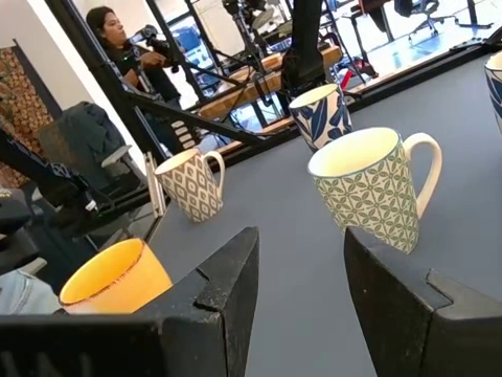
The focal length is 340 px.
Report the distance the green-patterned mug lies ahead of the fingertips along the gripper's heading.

15.8 centimetres

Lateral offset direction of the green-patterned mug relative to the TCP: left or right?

right

